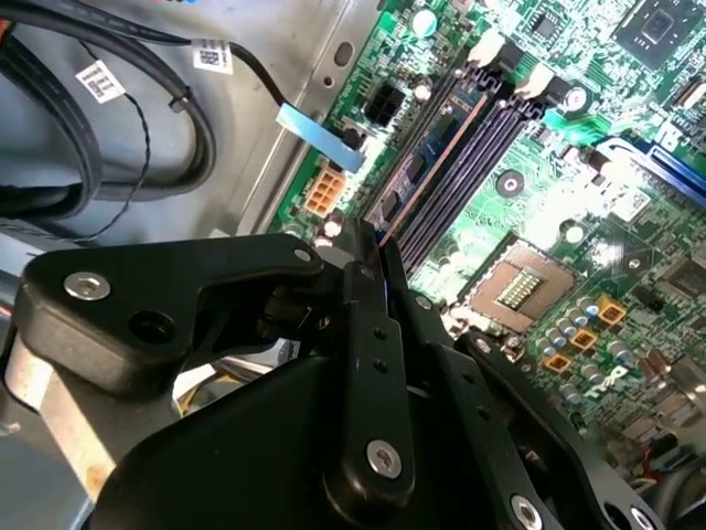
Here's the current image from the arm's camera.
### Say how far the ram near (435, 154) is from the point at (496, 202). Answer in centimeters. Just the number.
3.8

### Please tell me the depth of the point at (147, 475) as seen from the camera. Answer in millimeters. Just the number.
53

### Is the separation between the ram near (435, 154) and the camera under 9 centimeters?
no

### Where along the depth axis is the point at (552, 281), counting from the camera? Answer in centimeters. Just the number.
20.4

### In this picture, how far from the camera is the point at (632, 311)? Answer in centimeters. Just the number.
21.5

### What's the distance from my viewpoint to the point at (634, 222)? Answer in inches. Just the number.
7.5

